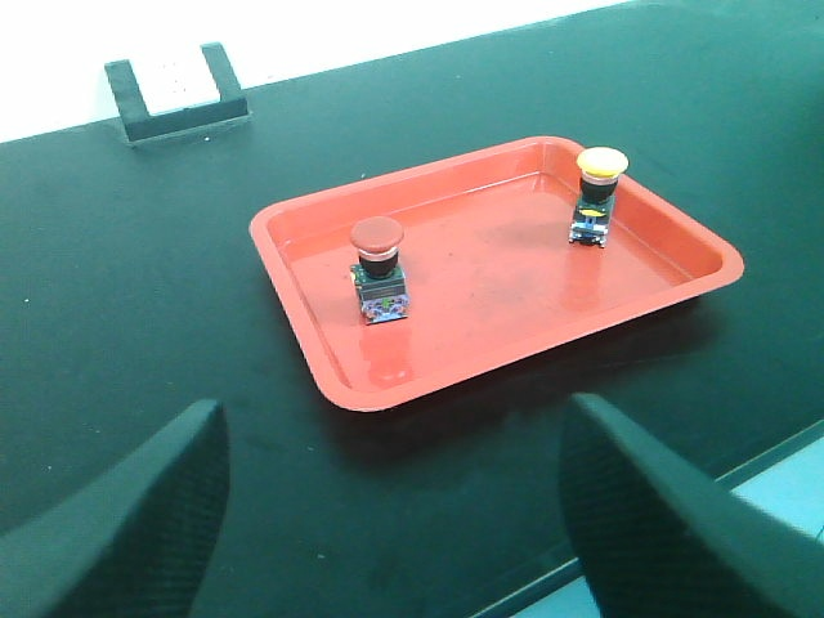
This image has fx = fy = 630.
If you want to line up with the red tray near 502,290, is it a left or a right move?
right
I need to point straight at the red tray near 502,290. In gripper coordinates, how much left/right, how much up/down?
3.5 inches to the right / 4.8 inches down.
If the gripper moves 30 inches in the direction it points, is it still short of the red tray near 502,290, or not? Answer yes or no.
No.
